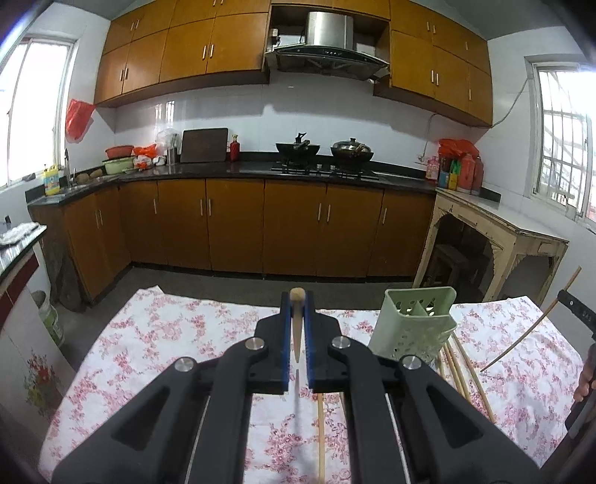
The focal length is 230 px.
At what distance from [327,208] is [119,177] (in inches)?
63.25

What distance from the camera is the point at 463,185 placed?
1.58m

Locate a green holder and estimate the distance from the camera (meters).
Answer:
(414, 328), 0.260 meters

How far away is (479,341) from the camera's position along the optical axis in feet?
1.19

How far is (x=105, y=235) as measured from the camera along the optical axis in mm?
1213

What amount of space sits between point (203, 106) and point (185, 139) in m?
0.33

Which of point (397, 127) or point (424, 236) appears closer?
point (424, 236)

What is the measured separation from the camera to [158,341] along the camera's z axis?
0.33m

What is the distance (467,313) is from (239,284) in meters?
1.42

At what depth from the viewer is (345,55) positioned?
1.13 meters

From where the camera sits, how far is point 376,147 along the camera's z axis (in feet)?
5.93

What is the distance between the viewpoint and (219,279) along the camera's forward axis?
1625 millimetres

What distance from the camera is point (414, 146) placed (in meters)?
1.79

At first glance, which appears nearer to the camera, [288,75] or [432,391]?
[432,391]

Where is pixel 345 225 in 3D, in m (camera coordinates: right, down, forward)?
(0.317, -0.119, 1.494)

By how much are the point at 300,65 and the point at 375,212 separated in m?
1.27

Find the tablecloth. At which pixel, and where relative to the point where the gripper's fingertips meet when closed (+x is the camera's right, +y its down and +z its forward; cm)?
(167, 335), offset (-24.2, 13.8, 22.3)

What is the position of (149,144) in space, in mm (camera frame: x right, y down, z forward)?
(-1416, -949, 1717)

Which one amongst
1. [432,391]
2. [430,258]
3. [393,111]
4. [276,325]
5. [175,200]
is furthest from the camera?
[393,111]

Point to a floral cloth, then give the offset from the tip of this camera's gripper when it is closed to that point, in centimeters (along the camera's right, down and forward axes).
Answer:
(148, 335), offset (-28.1, 14.0, 21.0)
